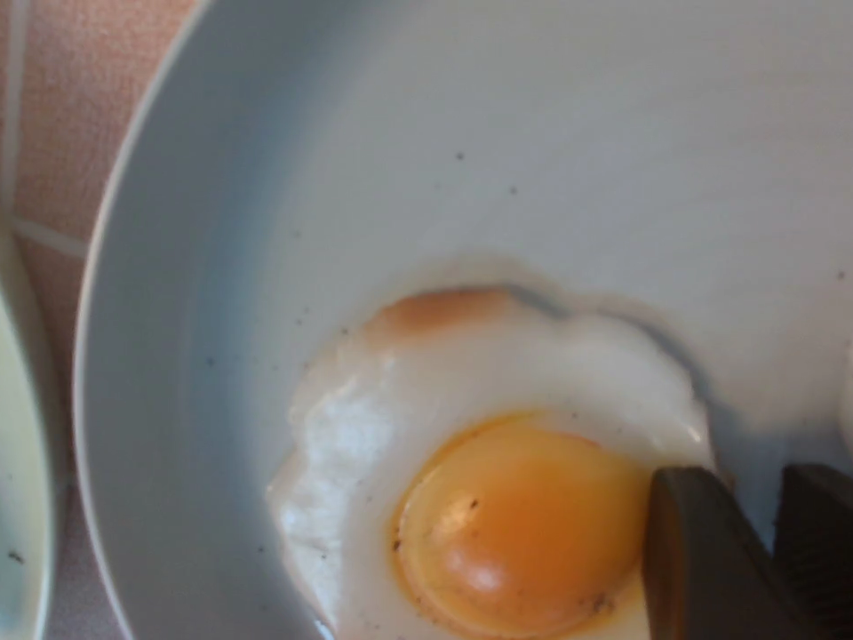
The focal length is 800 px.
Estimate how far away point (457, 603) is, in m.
0.114
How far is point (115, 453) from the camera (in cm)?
11.5
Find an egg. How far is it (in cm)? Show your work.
Pixel: (491, 412)
Edge pixels: (284, 463), (713, 463)
Span in the image = 713 - 284 = 429 px
Actual span: about 6.2 cm
Distance from the camera = focal length * actual span / span in the image = 800 * 6.2 / 429 = 11.6 cm
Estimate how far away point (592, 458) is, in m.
0.111
